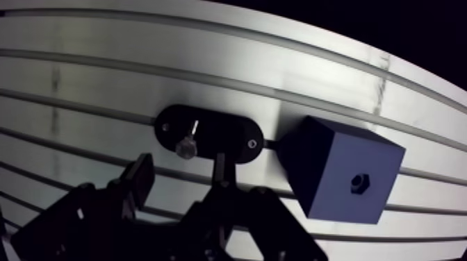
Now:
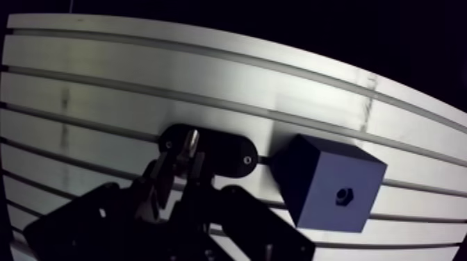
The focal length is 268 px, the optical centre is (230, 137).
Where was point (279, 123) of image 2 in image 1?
[287, 104]
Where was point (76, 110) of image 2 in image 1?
[67, 92]
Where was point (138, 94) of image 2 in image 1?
[133, 72]
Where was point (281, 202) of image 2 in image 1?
[290, 191]
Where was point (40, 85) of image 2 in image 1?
[30, 68]
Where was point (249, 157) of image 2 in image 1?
[254, 141]
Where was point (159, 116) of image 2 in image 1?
[155, 97]
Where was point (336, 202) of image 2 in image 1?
[350, 190]
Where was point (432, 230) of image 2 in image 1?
[444, 223]
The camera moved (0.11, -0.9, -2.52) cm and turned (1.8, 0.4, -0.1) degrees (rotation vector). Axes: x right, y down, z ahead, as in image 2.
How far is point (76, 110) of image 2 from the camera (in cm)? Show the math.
Same point in image 1: (67, 92)
Lens distortion: too large to triangulate
Estimated depth ≈ 26.7 cm
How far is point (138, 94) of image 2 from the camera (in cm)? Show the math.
Same point in image 1: (133, 72)
Lens distortion: too large to triangulate
Estimated depth ≈ 26.6 cm
